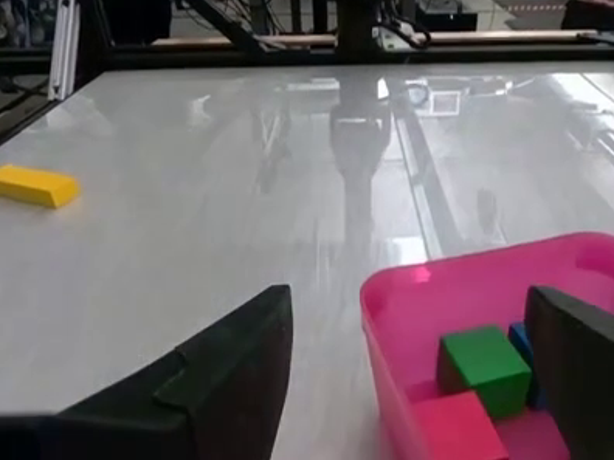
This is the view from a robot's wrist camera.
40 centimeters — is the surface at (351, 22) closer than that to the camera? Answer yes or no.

No

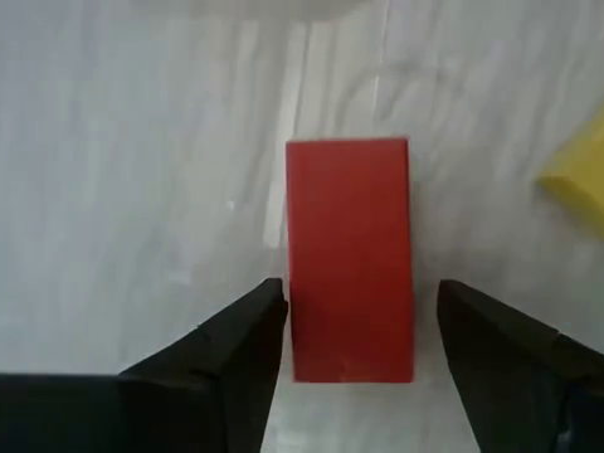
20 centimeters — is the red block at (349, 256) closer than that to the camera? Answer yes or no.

Yes

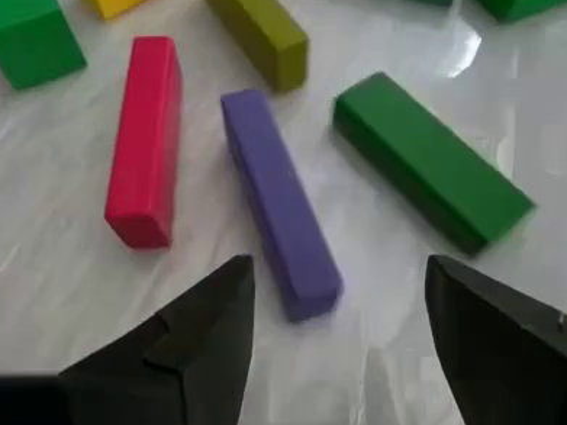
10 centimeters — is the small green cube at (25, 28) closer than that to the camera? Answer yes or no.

No

